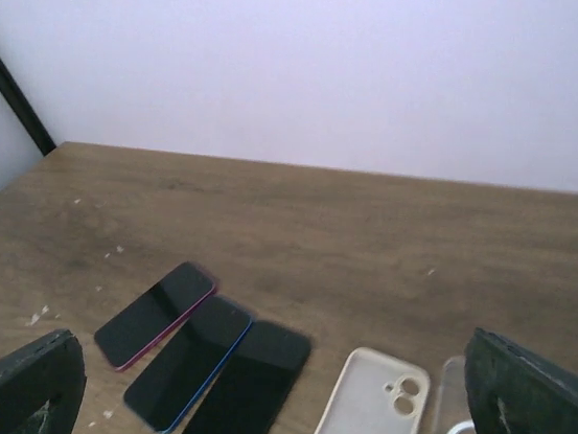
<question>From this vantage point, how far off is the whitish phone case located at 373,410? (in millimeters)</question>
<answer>362 mm.</answer>
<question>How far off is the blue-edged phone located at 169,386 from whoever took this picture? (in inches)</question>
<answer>16.3 in.</answer>
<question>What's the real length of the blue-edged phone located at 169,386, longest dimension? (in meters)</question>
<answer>0.146 m.</answer>
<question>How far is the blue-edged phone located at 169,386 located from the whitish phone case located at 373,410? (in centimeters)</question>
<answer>20.1 cm.</answer>
